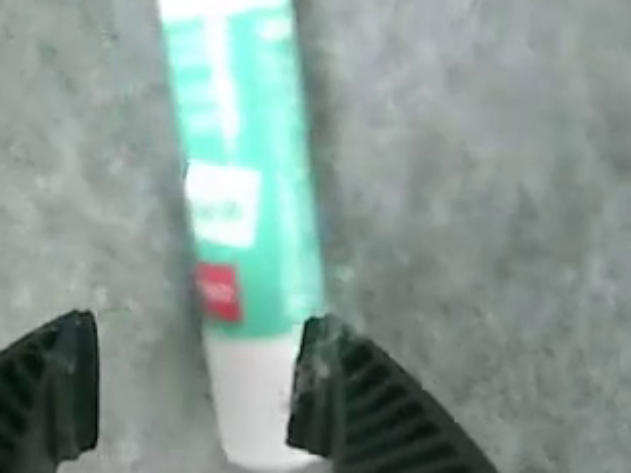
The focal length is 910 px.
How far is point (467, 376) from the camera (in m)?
0.16
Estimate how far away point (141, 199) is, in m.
0.15
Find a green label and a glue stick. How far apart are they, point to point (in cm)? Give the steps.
Green label: pixel (248, 145), depth ≈ 13.6 cm
Glue stick: pixel (240, 195), depth ≈ 13.7 cm
Offset across the image ≈ 0.8 cm
Depth offset = 13.7 - 13.6 = 0.1 cm
Total distance = √(offset across the image² + depth offset²) = √(0.8² + 0.1²) = 0.8 cm
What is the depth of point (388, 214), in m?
0.15
